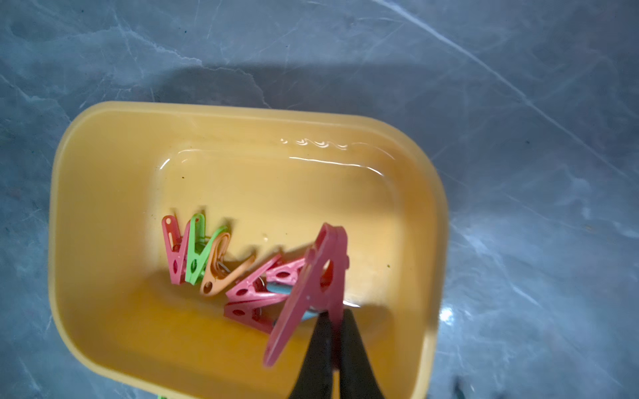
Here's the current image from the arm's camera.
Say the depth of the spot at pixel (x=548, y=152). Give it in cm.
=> About 15.2 cm
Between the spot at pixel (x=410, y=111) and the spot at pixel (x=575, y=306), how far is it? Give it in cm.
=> About 16.9 cm
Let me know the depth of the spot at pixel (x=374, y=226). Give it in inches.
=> About 6.7 in
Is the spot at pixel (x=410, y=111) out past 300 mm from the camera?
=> No
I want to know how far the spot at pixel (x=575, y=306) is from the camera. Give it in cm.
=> About 15.2 cm
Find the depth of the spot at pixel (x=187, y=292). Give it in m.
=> About 0.197 m
